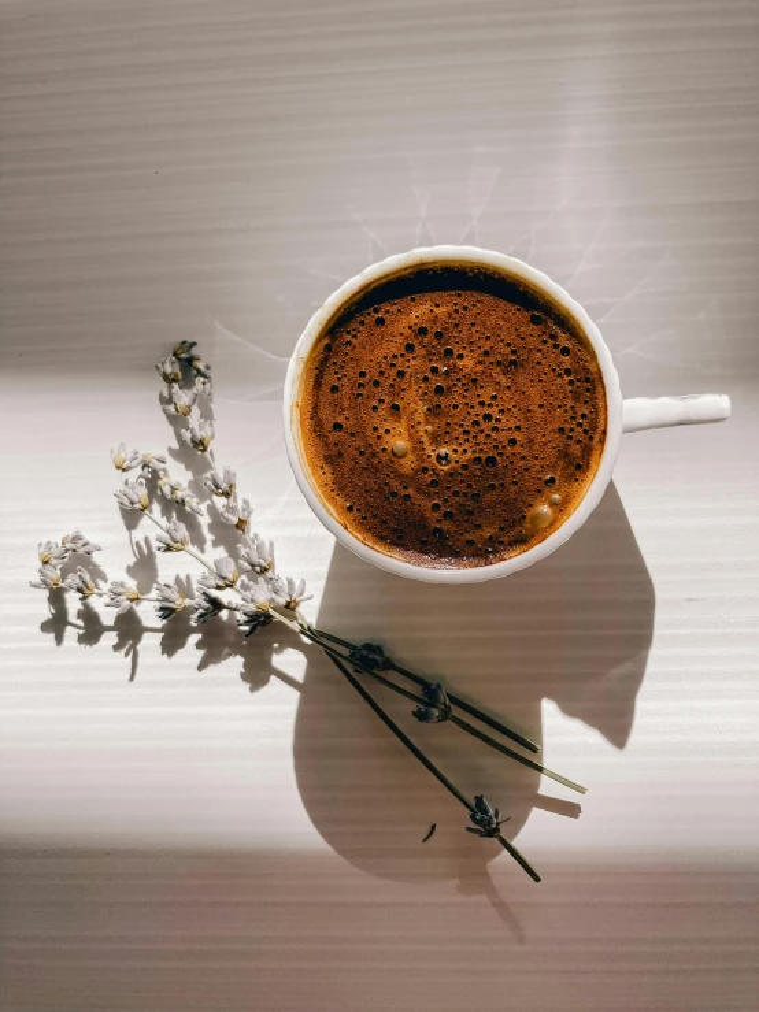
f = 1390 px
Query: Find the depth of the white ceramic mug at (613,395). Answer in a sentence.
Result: The white ceramic mug at (613,395) sits about 333mm away.
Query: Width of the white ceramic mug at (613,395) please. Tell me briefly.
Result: Close to 78mm.
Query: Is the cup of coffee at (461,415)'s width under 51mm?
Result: no
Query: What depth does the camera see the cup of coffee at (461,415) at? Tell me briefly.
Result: Looks like 339mm.
